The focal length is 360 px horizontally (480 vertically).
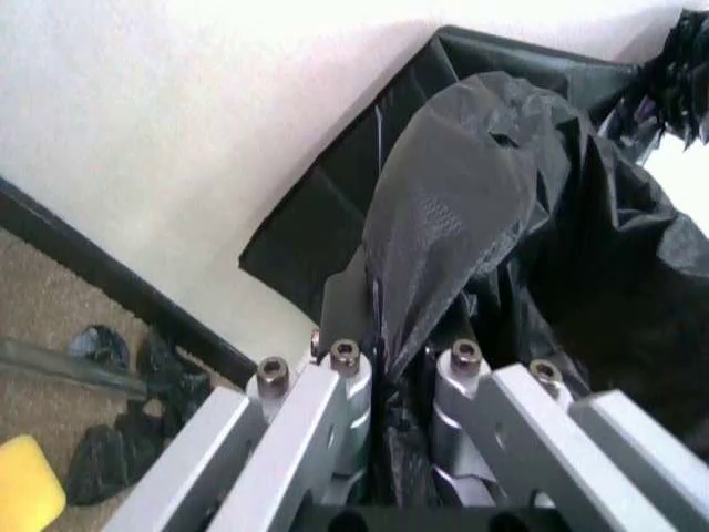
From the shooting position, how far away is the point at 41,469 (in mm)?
331

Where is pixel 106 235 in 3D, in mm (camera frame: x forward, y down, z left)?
(399, -28, 275)

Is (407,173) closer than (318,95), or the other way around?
(407,173)

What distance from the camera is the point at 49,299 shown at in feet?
1.313

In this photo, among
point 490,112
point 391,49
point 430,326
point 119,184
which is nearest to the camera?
point 430,326

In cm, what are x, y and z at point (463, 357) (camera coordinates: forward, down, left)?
(8.7, 1.6, -2.7)

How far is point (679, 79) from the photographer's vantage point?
270 millimetres

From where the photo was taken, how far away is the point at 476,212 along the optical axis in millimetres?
104

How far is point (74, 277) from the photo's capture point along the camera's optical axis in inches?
16.70

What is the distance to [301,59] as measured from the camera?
29.4cm

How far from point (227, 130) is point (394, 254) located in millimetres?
272

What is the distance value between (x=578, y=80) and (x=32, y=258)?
561 mm

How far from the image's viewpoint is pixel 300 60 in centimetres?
29.4

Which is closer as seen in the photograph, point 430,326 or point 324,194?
point 430,326

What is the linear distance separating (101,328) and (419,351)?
463 millimetres

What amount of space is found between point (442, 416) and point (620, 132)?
1.040 ft

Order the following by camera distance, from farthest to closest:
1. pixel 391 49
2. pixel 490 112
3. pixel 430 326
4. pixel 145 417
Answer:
pixel 145 417
pixel 391 49
pixel 490 112
pixel 430 326

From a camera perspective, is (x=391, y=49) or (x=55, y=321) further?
(x=55, y=321)

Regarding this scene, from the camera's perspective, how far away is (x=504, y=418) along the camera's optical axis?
0.073 meters

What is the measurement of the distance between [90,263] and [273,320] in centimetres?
21.7

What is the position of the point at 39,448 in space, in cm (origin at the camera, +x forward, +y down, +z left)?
(33.6, 12.6, 29.5)

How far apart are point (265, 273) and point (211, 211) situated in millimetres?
77

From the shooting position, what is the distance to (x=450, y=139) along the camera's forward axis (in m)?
0.114
